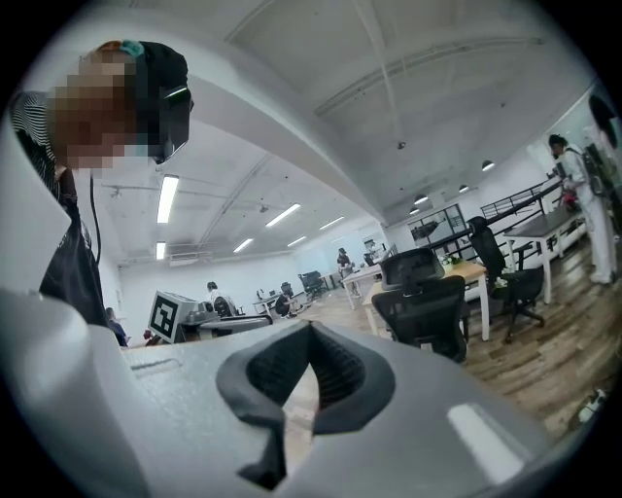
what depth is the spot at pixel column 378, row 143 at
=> roughly 2.9 metres
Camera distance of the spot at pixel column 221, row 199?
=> roughly 3.0 metres
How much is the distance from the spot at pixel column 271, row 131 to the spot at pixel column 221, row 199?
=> roughly 2.9 metres
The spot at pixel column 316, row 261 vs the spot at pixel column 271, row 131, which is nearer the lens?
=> the spot at pixel column 271, row 131
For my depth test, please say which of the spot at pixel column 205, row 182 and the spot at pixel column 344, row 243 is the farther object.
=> the spot at pixel column 344, row 243
